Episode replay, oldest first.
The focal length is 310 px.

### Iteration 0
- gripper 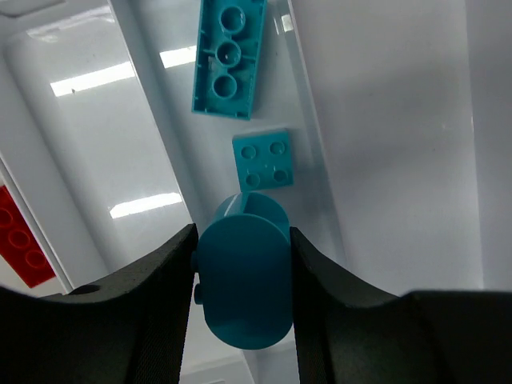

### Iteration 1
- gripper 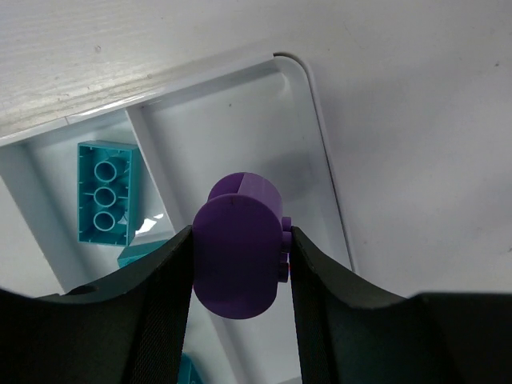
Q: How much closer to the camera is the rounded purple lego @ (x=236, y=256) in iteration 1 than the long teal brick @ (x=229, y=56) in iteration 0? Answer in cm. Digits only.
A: 3.4
